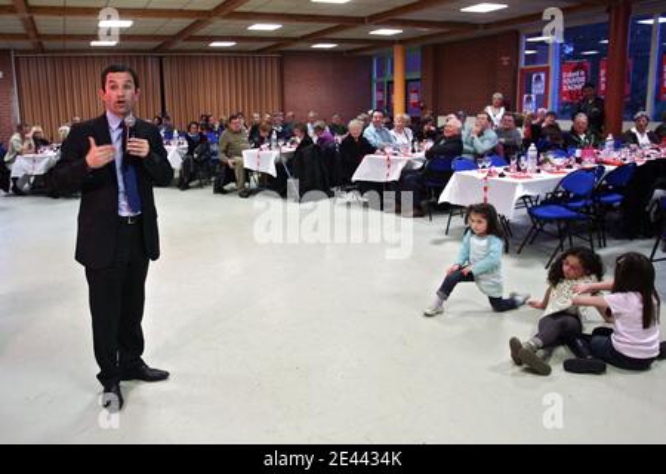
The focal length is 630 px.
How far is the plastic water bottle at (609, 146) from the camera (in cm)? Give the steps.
Opposite edges: (609, 133), (608, 157)
Actual size ≈ 25.9 cm
Size in the image = √((609 - 608)² + (157 - 133)²) = 24 px
Distance = focal length × actual size / size in the image = 630 × 25.9 / 24 = 679.9 cm
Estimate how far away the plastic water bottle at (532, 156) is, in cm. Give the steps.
Opposite edges: (532, 143), (531, 172)
Actual size ≈ 27.5 cm
Size in the image = √((532 - 531)² + (172 - 143)²) = 29 px
Distance = focal length × actual size / size in the image = 630 × 27.5 / 29 = 597.4 cm
